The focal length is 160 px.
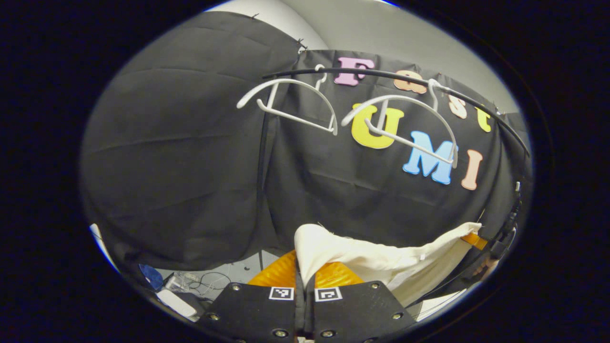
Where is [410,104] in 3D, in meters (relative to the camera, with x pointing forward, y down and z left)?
(0.742, -0.537, -0.715)

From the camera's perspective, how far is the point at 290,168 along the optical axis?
3.662 feet

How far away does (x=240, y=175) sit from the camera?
0.941 metres

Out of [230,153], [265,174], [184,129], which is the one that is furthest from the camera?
[265,174]

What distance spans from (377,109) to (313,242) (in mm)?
1012

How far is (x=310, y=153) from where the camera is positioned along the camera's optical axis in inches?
39.78

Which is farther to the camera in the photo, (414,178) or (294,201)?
(294,201)

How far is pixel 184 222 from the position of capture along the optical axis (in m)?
0.681

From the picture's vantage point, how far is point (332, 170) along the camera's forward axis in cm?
95.8

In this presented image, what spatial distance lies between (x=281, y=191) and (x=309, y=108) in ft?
2.437

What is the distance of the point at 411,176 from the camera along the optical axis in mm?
727

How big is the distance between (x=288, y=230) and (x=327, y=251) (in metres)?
1.188

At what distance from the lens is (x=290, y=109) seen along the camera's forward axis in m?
1.070

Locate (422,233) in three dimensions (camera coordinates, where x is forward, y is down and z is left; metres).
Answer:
(0.668, 0.422, -0.738)

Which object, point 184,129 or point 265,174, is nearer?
point 184,129

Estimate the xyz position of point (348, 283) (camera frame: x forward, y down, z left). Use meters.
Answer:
(0.072, 0.082, -0.029)

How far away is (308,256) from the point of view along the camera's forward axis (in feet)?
0.344

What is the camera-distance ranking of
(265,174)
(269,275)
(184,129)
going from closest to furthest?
(269,275) < (184,129) < (265,174)

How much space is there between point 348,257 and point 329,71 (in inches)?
17.87

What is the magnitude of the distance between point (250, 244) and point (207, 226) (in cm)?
47.9

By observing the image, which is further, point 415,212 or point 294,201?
point 294,201

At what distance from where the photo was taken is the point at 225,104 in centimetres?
67.7

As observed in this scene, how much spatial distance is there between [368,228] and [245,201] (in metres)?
0.879
